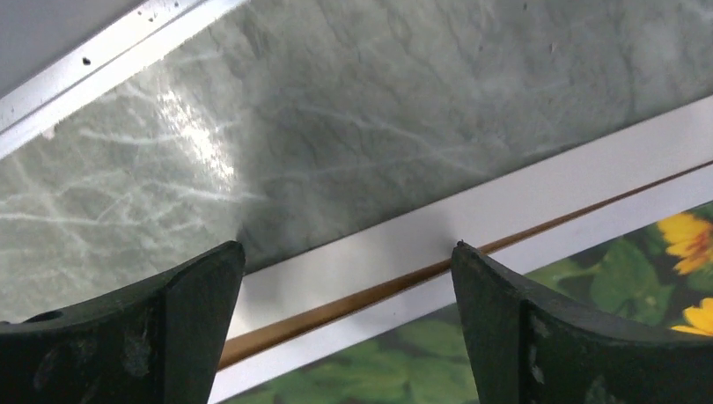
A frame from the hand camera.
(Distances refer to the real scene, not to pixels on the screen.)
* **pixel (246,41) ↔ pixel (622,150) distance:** 14 cm
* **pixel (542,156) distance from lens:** 14 cm
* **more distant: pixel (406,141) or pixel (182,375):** pixel (406,141)
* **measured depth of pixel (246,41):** 13 cm
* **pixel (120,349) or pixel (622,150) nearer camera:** pixel (120,349)
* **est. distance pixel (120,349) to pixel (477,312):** 9 cm
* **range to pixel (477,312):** 12 cm
